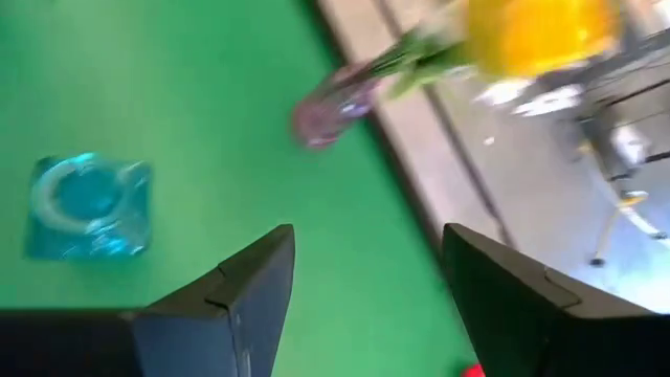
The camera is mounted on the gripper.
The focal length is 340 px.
| the teal vase near (89, 204)–the spot at (650, 103) distance | 4.2 m |
| the spot at (391, 59) z distance from camera | 0.3 m |
| the teal vase near (89, 204) depth from viewpoint | 0.2 m |
| depth at the spot at (417, 293) | 0.4 m |
| closest between the spot at (583, 114) and the spot at (82, 185) | the spot at (82, 185) |
| farther one between the spot at (474, 142) and the spot at (650, 103) | the spot at (650, 103) |
| the spot at (600, 186) depth estimate | 2.8 m |
